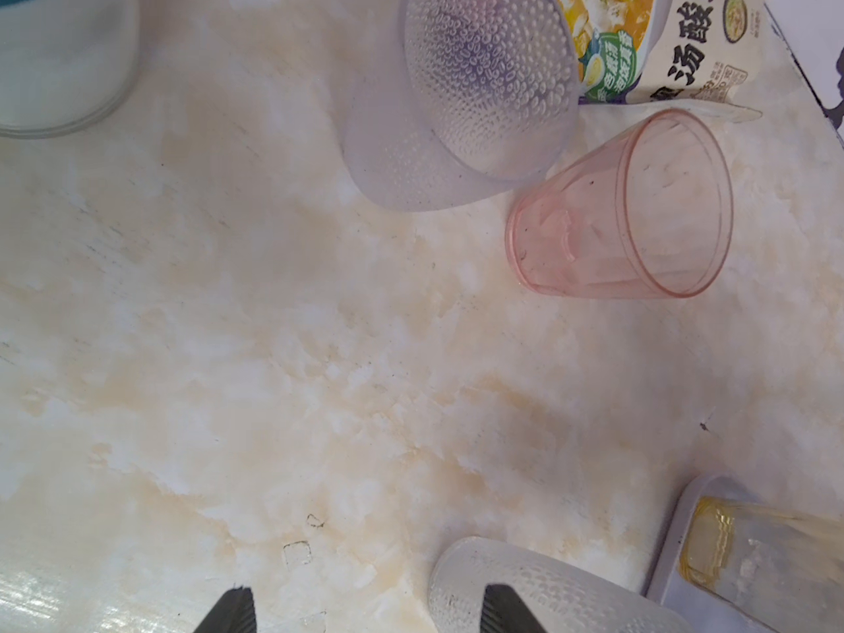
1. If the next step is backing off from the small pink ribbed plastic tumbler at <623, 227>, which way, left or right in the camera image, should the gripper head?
Left
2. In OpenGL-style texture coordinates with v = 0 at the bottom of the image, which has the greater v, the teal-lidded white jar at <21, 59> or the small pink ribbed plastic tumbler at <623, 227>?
The teal-lidded white jar
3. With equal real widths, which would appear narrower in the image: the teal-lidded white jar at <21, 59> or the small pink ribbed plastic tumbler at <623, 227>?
The small pink ribbed plastic tumbler
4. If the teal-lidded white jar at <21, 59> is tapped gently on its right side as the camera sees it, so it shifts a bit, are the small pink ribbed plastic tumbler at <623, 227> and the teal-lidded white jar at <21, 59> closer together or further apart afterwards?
Further apart
